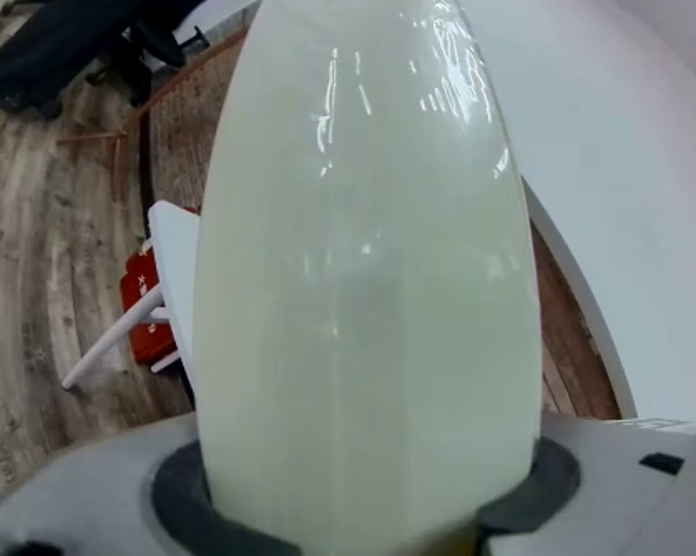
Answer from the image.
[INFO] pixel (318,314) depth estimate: 64 mm.
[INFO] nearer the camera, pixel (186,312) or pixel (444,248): Pixel (444,248).
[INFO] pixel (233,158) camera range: 73 mm.
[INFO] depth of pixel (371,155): 70 mm.
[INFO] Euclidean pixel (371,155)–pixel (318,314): 49 mm.
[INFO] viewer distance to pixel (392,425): 59 mm.
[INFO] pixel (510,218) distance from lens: 64 mm.
